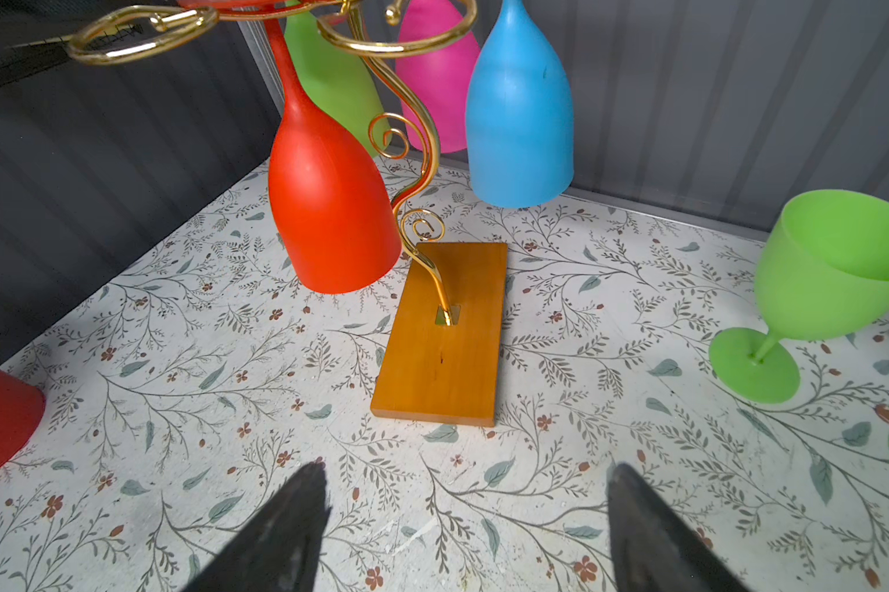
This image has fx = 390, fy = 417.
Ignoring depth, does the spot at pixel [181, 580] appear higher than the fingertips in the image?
No.
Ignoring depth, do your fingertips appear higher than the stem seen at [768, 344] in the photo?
No.
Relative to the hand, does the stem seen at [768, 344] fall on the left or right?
Right.
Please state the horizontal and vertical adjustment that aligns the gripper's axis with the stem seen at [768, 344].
Right by 26.9 cm, then down by 13.1 cm.
